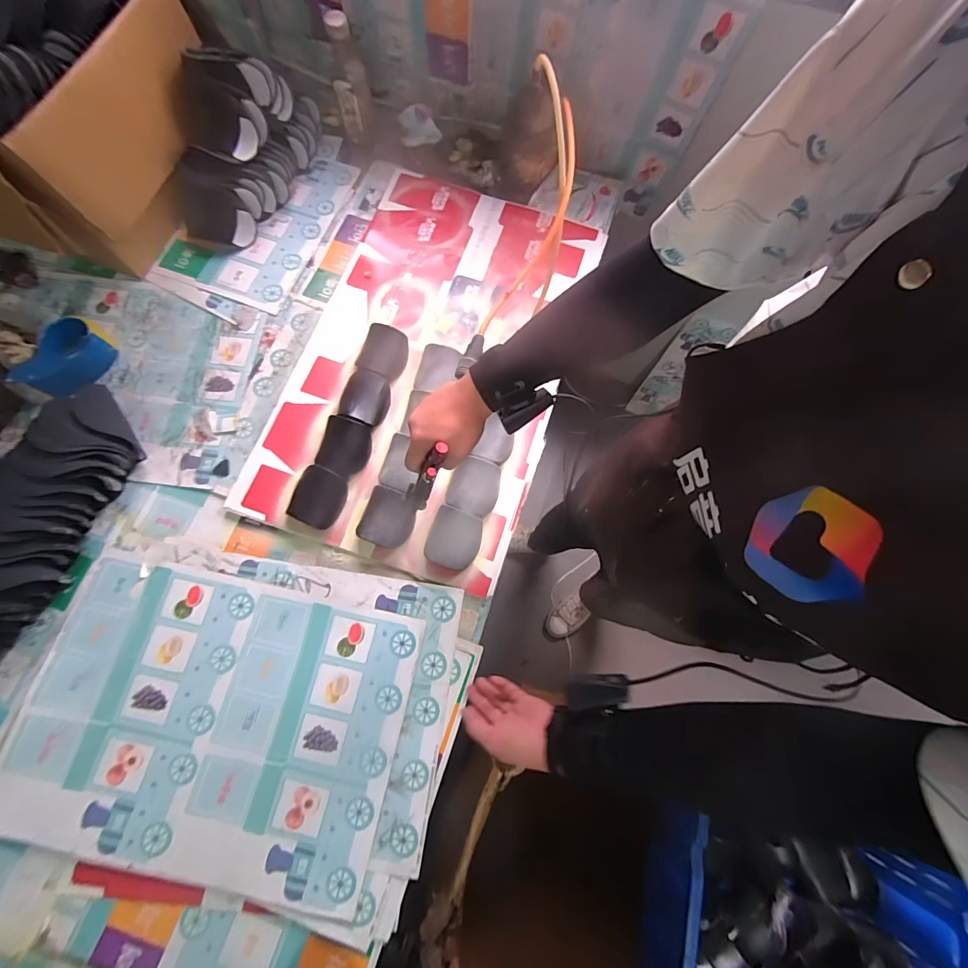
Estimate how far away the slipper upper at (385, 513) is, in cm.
67.4
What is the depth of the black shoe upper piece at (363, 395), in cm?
73.8
